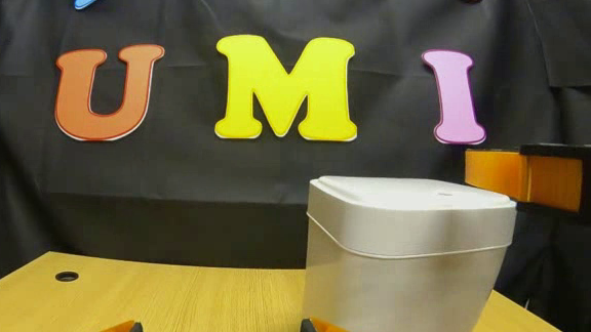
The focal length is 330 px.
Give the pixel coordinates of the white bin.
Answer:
(405, 266)

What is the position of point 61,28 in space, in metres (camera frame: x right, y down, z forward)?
(-0.601, -0.453, 0.650)

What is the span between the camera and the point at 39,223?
0.63 m

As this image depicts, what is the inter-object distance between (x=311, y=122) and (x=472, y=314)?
572 millimetres

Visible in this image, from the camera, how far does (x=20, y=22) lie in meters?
0.61

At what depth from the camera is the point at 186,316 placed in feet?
1.43

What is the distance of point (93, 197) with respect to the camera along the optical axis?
0.65 meters

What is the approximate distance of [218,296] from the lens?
0.52 meters

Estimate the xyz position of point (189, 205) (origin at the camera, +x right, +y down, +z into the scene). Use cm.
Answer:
(-23.3, 9.8, 69.0)

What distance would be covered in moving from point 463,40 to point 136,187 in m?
0.98

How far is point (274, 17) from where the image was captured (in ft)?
2.43

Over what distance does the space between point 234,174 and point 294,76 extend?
0.974ft

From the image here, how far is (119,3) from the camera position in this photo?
0.69 m

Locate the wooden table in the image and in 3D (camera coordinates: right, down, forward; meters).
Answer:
[190, 318], at (-0.152, 0.264, 0.430)

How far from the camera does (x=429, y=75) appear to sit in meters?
0.83

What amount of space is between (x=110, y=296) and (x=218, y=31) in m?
0.70
